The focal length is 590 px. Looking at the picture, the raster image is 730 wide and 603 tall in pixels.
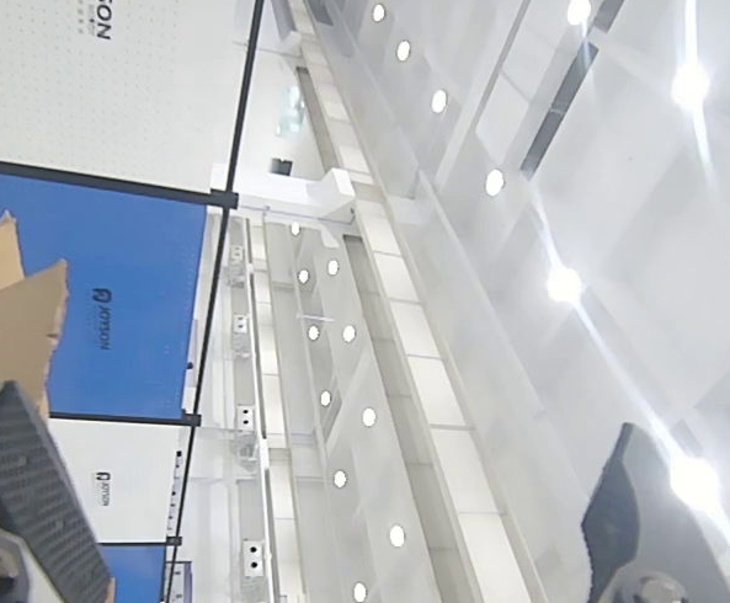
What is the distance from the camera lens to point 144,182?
8.099ft

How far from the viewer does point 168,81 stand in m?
2.269

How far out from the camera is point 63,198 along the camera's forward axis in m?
2.436

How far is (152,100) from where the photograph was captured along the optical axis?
90.45 inches

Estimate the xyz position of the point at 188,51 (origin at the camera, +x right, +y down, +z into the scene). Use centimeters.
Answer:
(-63.3, -89.5, 222.2)

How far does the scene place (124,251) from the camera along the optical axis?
103.65 inches

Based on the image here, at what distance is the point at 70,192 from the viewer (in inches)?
95.71

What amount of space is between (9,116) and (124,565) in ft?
11.207

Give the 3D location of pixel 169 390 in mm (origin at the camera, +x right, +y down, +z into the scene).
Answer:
(-1082, 488, 3188)

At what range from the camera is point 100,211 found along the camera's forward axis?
8.215 ft

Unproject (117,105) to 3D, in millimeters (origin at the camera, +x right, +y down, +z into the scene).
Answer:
(-929, -738, 2277)

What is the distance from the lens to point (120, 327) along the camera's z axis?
2.873m

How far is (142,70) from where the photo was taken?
222.7cm
